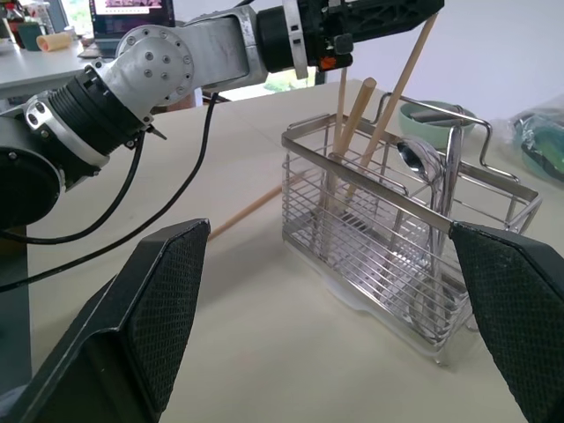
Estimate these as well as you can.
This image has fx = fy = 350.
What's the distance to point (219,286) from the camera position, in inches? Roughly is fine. 14 inches
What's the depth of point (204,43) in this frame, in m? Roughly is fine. 0.25 meters
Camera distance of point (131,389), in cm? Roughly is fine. 6 centimeters
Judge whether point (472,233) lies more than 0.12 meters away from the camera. no
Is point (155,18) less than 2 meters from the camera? yes
